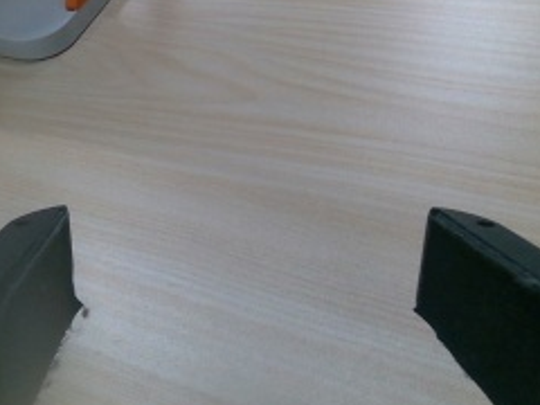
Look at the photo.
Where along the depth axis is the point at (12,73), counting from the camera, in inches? 9.3 inches
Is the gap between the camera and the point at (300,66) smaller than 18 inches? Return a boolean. True
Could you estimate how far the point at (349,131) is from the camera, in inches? 8.6 inches
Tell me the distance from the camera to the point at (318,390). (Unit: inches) 6.1 inches
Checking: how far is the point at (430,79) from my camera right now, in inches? 9.3 inches
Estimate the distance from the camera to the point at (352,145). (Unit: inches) 8.4 inches
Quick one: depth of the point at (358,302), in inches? 6.8 inches
